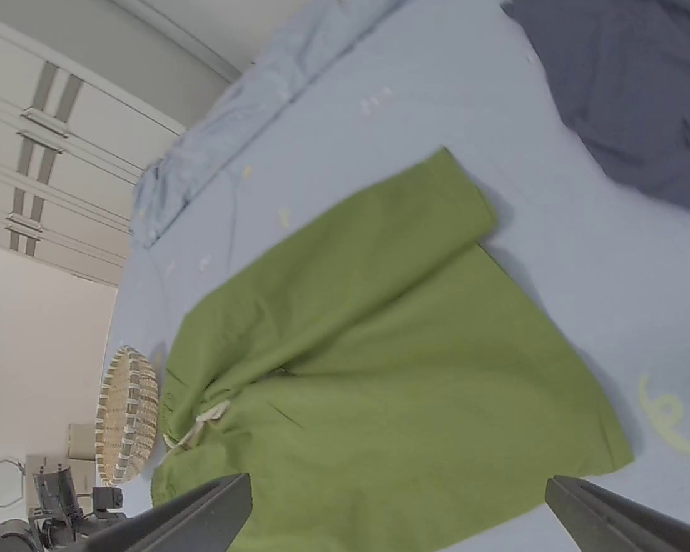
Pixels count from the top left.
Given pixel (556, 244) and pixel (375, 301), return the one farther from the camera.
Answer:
Pixel (375, 301)
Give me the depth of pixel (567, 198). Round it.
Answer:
21 cm
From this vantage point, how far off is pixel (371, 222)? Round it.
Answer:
27 cm
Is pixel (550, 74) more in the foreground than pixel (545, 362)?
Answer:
Nope
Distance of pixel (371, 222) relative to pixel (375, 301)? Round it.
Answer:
7 cm
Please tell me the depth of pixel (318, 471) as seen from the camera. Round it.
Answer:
25 cm
